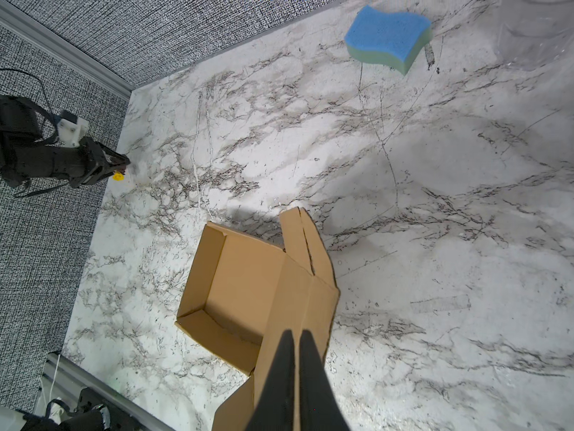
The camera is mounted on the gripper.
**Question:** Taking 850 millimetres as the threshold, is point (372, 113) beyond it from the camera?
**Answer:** No.

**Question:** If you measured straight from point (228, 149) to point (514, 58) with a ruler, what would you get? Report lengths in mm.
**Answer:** Approximately 443 millimetres.

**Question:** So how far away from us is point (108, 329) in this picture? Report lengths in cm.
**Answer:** Approximately 55.9 centimetres.

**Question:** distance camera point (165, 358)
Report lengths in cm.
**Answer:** Approximately 45.4 centimetres.

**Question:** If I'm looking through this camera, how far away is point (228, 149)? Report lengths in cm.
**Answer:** Approximately 48.8 centimetres.

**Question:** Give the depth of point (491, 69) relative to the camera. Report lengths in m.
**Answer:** Approximately 0.279 metres.

